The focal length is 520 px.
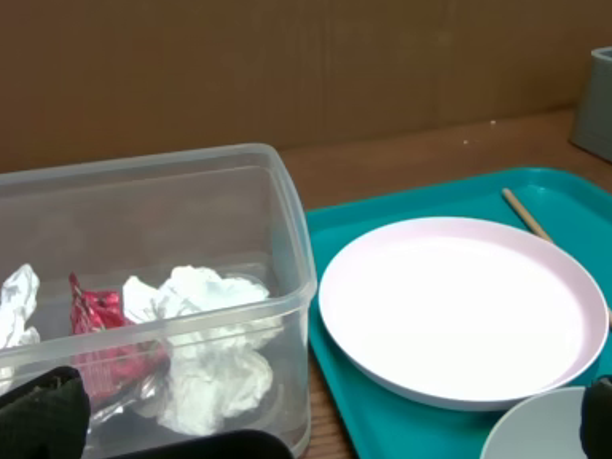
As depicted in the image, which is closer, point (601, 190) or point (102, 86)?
point (601, 190)

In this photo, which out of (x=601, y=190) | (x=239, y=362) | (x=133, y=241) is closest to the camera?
(x=239, y=362)

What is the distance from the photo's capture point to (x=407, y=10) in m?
0.567

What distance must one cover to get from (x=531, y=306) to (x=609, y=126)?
11.76 inches

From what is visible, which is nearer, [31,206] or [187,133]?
[31,206]

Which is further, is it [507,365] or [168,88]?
[168,88]

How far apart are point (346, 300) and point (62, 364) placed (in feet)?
0.625

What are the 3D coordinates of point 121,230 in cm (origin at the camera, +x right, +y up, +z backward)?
(-13.0, 0.0, -37.6)

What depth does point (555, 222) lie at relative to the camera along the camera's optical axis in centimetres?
44.0

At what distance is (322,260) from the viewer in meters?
0.418

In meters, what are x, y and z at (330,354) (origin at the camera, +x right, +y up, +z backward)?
(0.016, -0.077, -0.323)

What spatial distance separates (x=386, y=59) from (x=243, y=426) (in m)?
0.455

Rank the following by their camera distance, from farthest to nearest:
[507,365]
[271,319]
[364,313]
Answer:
[364,313] → [507,365] → [271,319]

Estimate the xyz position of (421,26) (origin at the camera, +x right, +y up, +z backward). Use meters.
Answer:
(0.133, 0.234, -0.580)

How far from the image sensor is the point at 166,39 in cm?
53.5

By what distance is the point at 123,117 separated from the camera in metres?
0.568

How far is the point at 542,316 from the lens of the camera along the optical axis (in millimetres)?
338

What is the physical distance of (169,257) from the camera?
0.397 metres

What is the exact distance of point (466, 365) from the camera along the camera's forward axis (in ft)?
1.017

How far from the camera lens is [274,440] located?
22.7 cm

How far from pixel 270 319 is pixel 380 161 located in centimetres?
38.3

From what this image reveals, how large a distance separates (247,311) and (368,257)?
0.615 ft

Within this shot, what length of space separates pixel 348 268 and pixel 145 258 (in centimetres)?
15.1
